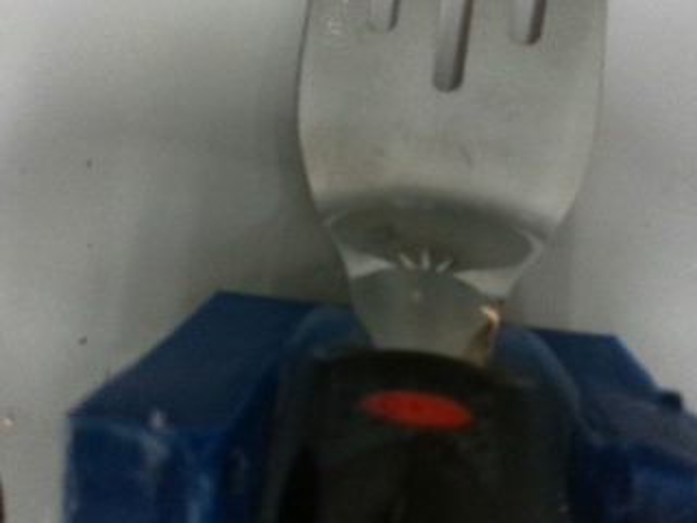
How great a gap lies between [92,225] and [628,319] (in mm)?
79

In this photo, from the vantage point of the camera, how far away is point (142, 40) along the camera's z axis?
103mm

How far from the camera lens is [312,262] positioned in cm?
9.7

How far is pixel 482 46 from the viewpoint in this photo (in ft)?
0.304

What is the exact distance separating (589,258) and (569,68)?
1.05 inches

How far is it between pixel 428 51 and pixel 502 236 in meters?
0.028

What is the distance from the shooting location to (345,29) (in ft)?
0.302

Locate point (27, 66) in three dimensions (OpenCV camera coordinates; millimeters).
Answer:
(-51, -30, 104)

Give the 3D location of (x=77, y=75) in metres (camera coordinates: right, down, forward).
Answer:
(-0.043, -0.028, 0.103)

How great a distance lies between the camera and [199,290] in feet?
0.319

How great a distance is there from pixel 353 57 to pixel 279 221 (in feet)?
0.083

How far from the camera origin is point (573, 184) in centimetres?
9.1

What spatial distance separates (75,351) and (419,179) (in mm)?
55

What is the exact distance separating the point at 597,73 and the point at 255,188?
5.1 cm

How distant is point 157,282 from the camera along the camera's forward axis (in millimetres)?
98

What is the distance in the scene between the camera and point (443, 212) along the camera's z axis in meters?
0.088

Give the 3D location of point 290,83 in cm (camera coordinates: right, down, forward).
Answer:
(-1.0, -2.7, 10.1)

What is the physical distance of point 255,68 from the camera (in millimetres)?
102
